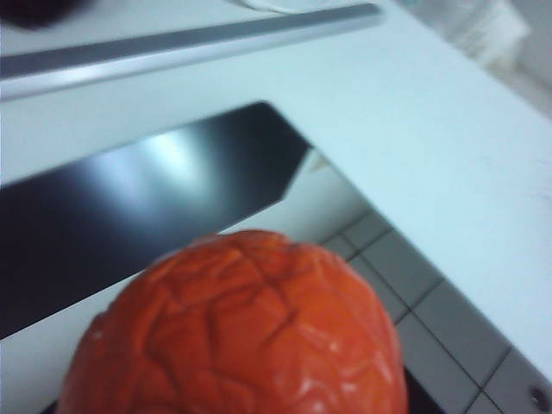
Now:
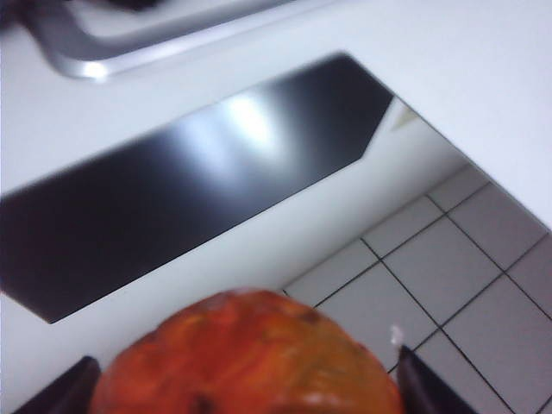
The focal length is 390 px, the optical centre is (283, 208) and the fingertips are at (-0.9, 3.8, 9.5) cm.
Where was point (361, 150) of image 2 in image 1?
[280, 191]
